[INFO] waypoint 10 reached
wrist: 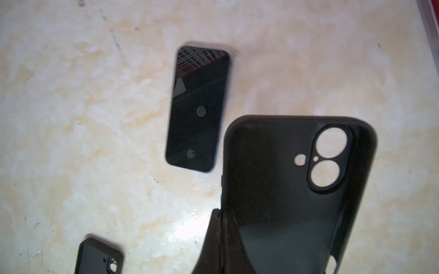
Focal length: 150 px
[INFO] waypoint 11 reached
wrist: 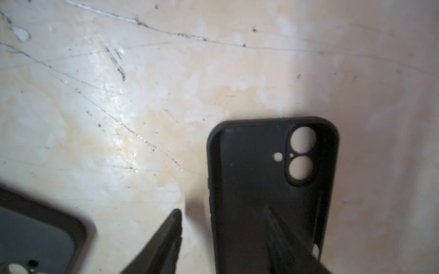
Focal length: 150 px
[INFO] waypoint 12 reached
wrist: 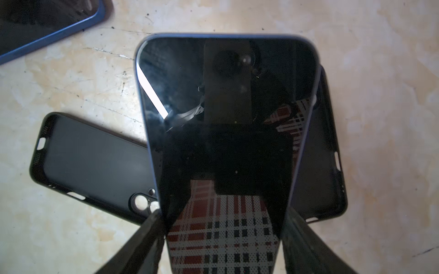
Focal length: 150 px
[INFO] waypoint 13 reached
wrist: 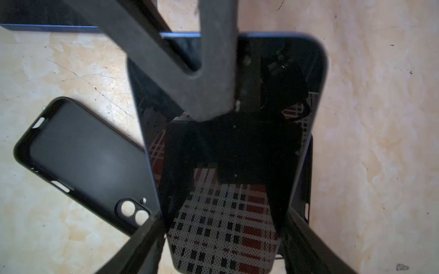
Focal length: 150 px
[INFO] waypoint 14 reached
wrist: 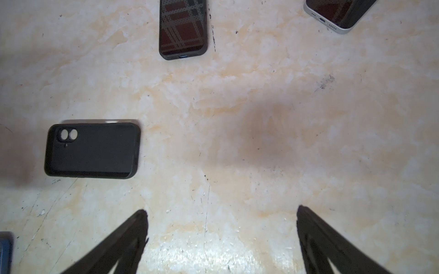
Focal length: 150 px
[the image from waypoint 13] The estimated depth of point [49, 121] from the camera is 15.6 cm.
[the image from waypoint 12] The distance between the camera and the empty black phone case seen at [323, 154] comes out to 16.1 cm.
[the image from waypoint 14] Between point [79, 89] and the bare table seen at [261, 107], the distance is 29.6 cm.
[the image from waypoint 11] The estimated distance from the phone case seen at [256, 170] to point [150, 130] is 6.8 cm.
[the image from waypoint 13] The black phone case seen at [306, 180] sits 19.5 cm from the camera.
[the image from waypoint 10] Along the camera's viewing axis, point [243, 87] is 19.5 cm out.
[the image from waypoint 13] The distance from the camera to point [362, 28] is 21.2 cm.
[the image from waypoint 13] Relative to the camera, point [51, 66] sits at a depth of 15.9 cm.
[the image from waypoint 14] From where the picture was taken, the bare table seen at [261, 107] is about 20.2 cm away.
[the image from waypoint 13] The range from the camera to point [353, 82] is 21.0 cm.
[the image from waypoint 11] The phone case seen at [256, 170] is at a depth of 9.8 cm.
